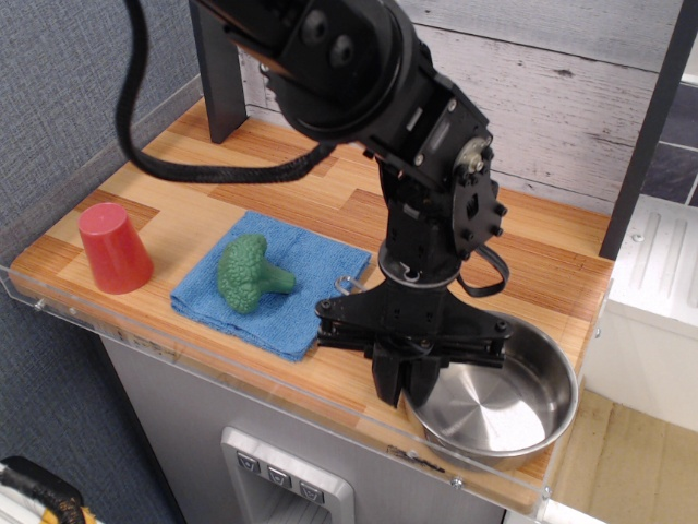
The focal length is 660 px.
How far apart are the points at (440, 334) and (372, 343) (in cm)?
4.0
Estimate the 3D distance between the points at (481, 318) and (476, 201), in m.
0.09
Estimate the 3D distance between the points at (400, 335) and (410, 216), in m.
0.07
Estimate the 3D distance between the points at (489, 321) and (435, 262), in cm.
6.6
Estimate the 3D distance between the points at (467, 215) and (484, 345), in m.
0.10
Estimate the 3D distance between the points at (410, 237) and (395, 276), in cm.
2.0
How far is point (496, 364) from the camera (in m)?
0.36
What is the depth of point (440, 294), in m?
0.32
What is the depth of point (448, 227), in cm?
29.1
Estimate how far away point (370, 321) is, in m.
0.35
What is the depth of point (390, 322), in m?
0.34
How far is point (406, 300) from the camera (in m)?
0.32
